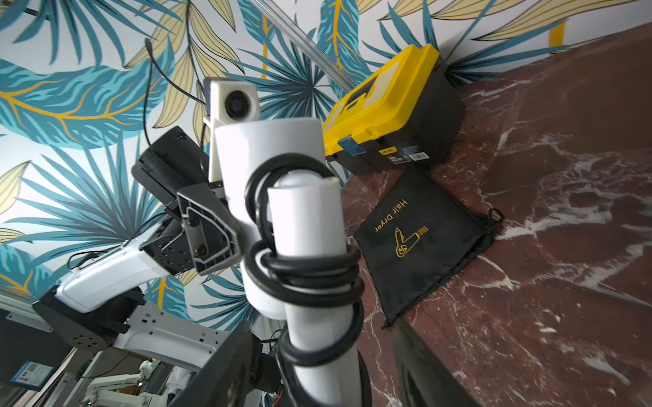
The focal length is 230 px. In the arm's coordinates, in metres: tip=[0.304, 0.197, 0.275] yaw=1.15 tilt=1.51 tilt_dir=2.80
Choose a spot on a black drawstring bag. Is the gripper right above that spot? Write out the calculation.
Black drawstring bag: pixel (422, 235)
Spot straight below the gripper: (332, 336)
Error right in the image ~ -0.016 m, ignoring height (the point only appears right of the landing spot because of the viewpoint)
Error up in the image ~ 0.271 m
Image right, in the arm's axes = (cos(yaw), sin(yaw)) = (cos(1.15), sin(1.15)) = (0.408, 0.913)
Image up, in the arm's axes = (-sin(yaw), cos(yaw)) = (-0.913, 0.408)
Move = error right * image right + error up * image up = -0.016 * (0.408, 0.913) + 0.271 * (-0.913, 0.408) = (-0.254, 0.096) m
New position = tip + move = (0.304, 0.197) + (-0.254, 0.096) = (0.050, 0.293) m
Length of the move = sqrt((-0.254)**2 + 0.096**2) = 0.272 m
Lined up (within 0.02 m)? 0.272 >= 0.02, so no
